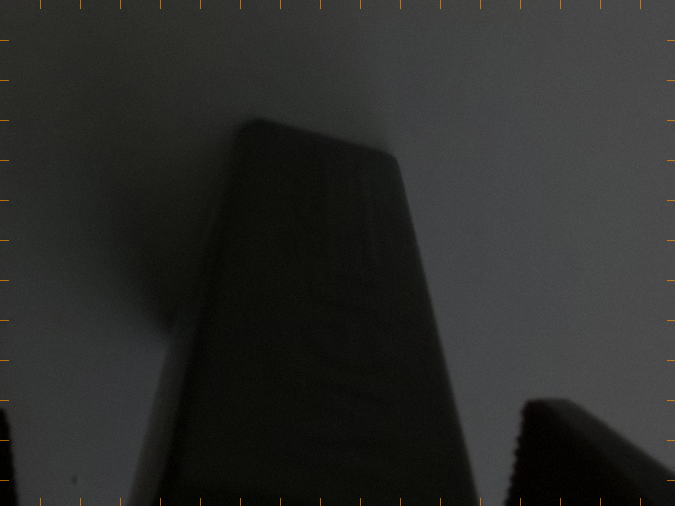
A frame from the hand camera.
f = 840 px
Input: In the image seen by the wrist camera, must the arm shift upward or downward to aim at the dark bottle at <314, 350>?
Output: up
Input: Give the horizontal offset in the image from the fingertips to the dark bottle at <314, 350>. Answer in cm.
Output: right 0.6
